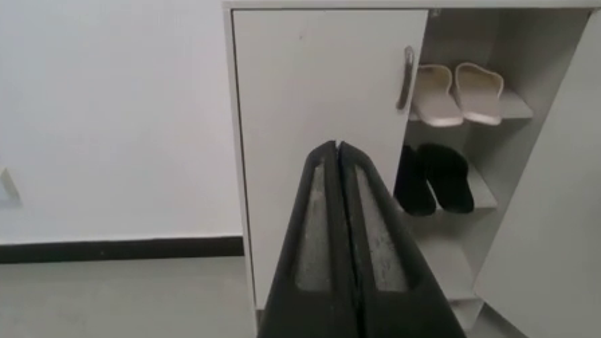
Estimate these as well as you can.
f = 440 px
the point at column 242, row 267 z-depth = 1.203 m
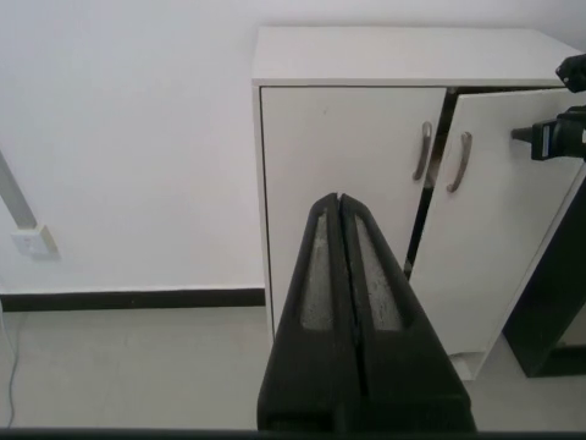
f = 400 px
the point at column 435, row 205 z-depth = 0.664 m
